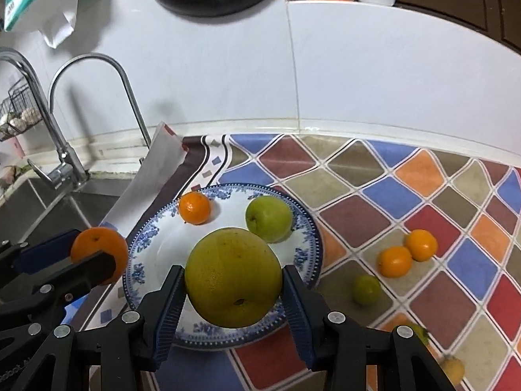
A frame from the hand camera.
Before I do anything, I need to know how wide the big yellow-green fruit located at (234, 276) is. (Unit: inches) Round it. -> About 2 in.
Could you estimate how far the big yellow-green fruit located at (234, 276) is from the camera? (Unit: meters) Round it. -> About 0.10 m from the camera.
